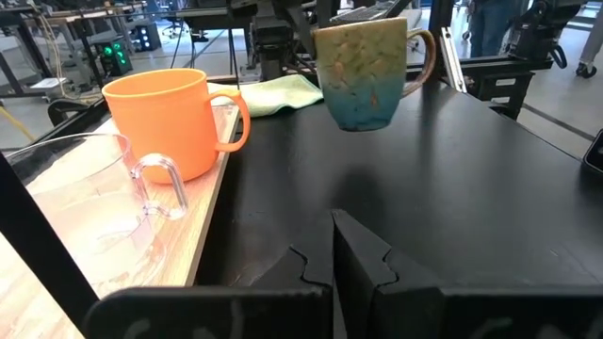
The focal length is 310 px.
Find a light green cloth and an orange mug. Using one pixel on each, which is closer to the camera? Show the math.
Light green cloth: pixel (285, 92), depth ~ 57.3 cm
Orange mug: pixel (157, 99), depth ~ 23.5 cm
Comparison: 23.5 < 57.3
Closer: orange mug
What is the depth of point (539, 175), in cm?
33.2
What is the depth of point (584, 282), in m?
0.220
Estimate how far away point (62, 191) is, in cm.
13.9
